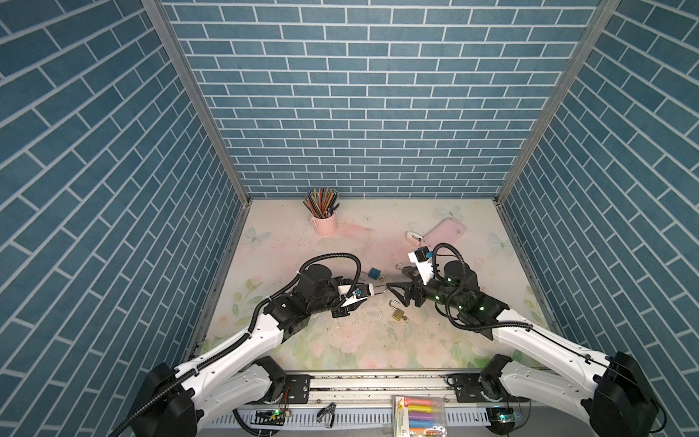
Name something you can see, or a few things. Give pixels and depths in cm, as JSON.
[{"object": "pink pencil cup", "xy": [326, 227], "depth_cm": 105.6}, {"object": "black metal clip", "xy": [332, 406], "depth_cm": 71.7}, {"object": "large brass padlock", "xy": [398, 313], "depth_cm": 88.6}, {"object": "white small device", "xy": [410, 233], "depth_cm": 107.8}]
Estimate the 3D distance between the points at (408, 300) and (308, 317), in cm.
25.2
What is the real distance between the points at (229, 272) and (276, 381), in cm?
49.2
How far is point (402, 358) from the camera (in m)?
0.810
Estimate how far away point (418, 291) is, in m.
0.672
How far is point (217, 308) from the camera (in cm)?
90.7
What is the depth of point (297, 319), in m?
0.570
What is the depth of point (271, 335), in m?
0.525
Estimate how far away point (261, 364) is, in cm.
65.5
